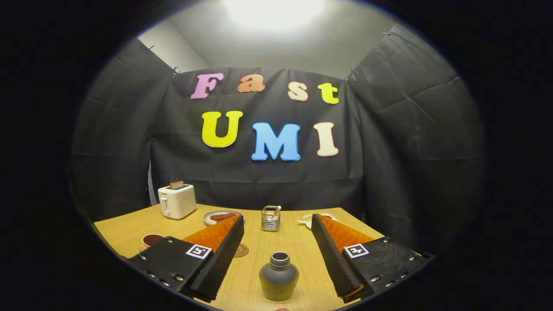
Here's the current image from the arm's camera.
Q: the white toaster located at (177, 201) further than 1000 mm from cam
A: no
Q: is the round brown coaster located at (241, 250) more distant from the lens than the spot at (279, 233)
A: no
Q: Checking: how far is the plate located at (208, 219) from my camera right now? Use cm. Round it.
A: 54 cm
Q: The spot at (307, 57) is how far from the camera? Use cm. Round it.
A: 118 cm
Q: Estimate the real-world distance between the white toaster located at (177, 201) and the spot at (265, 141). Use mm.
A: 673 mm
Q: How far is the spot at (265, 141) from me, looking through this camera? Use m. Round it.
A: 0.93 m
